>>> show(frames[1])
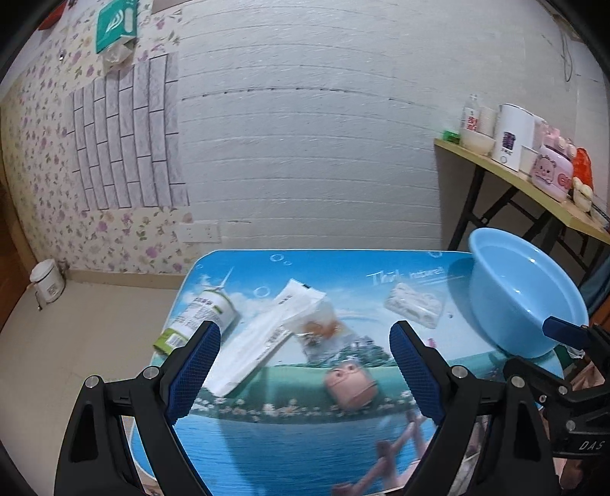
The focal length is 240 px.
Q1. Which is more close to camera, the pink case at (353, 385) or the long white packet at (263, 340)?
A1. The pink case

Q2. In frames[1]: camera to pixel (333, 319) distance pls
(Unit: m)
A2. 0.272 m

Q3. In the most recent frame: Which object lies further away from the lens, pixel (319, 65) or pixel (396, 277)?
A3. Pixel (319, 65)

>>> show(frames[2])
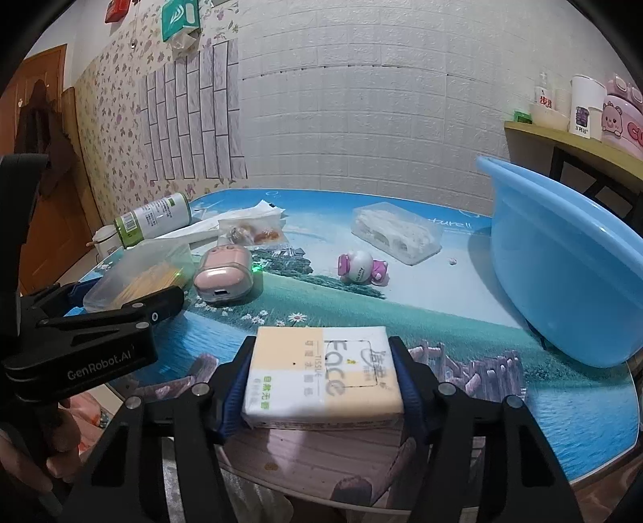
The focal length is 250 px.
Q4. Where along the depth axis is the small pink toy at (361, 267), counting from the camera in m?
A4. 0.165 m

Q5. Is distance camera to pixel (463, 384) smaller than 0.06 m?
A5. No

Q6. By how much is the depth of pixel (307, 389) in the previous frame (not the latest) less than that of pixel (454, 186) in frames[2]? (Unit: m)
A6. 0.471 m

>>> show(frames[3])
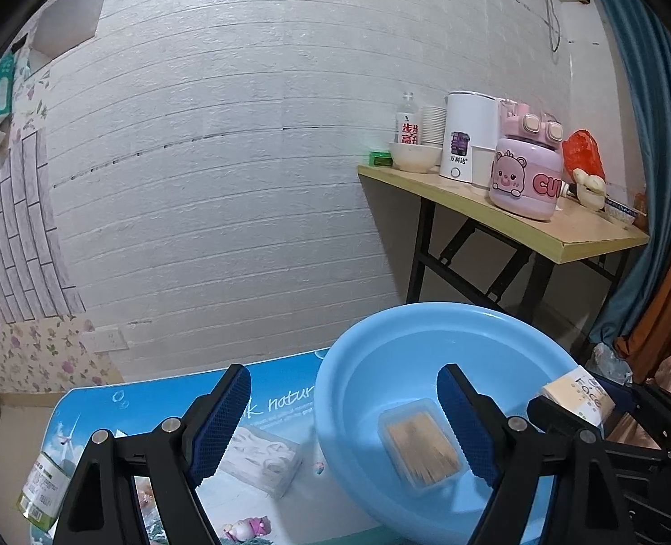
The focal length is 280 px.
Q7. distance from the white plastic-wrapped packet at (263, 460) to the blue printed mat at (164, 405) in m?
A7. 0.160 m

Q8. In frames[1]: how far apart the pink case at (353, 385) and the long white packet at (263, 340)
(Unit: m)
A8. 0.106 m

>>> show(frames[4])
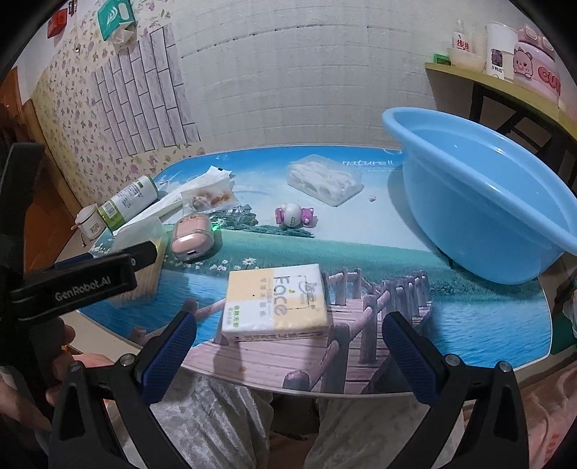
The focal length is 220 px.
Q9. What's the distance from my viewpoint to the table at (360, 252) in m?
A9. 0.178 m

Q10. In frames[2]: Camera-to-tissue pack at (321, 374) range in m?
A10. 0.092 m

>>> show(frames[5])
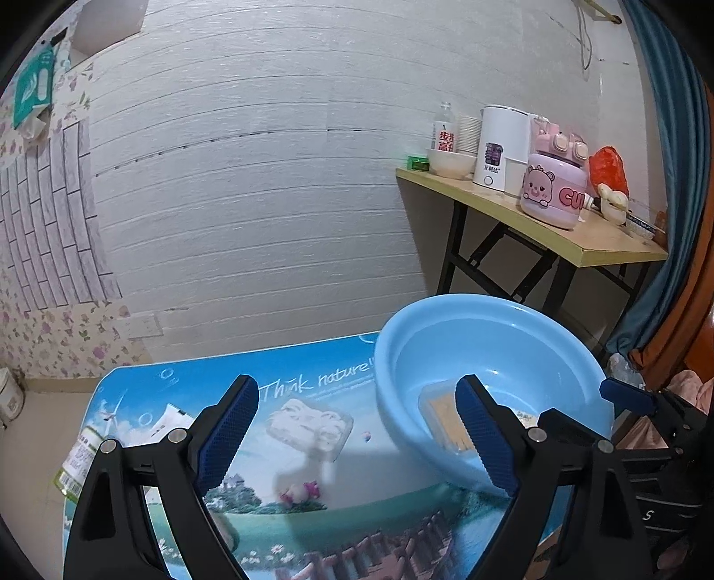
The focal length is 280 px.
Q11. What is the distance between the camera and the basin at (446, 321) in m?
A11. 0.324 m

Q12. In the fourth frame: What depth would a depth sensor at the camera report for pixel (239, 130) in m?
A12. 0.782 m

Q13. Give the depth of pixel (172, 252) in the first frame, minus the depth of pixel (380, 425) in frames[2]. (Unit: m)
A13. 0.846 m

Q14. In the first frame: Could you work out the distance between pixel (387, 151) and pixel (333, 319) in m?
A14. 0.675 m

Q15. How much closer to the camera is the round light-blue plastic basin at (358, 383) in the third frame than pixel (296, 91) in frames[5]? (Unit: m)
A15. 0.286 m

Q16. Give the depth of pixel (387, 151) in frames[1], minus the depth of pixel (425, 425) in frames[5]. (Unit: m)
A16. 0.455 m

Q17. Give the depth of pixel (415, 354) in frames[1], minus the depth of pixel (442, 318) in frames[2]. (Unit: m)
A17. -0.064 m

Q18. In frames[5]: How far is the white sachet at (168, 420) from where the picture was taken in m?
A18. 0.242 m

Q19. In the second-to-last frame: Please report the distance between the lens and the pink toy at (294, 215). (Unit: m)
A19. 0.193 m

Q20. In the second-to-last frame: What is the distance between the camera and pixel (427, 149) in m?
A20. 0.102 m

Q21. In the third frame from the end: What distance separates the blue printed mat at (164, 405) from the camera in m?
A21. 0.262 m

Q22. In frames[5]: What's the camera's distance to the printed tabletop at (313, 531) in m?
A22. 0.171 m

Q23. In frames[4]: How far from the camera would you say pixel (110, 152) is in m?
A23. 0.909 m

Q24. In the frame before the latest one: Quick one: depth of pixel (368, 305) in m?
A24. 0.143 m

